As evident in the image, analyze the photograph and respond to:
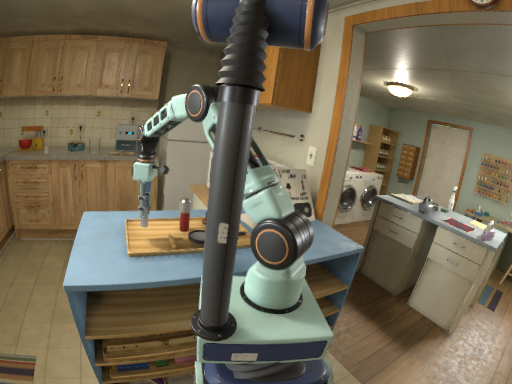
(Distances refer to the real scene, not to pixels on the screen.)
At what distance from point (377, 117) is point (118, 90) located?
4427 millimetres

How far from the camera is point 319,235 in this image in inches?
49.47

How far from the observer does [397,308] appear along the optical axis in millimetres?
1986

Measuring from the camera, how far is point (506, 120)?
7.487 feet

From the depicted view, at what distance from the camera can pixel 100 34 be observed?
2.064m

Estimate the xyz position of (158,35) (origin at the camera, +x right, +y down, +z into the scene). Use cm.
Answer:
(-100.1, -160.7, 222.7)

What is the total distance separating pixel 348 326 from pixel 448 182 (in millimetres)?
3494

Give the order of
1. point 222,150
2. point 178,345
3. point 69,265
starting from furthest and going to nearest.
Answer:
point 178,345, point 69,265, point 222,150

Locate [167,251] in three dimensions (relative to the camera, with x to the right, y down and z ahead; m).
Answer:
(-0.310, 0.209, 0.867)

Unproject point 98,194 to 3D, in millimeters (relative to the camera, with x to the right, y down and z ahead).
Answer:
(-1543, 24, 2246)

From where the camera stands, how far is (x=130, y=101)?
2623 mm

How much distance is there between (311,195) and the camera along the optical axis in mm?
1563

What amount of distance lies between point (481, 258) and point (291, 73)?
1941mm

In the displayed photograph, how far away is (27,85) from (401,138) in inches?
229.09

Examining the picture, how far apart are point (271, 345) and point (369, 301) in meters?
2.057

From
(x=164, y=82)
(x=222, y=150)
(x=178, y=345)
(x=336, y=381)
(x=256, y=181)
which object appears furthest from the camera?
(x=164, y=82)

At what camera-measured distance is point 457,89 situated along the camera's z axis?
80.78 inches

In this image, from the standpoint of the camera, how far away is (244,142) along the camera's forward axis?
0.348 meters

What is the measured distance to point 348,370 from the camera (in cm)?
132.6

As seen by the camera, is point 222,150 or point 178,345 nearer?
point 222,150

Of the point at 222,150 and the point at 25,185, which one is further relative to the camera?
the point at 25,185

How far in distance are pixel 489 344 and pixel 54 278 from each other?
3796mm

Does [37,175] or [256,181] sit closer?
[256,181]
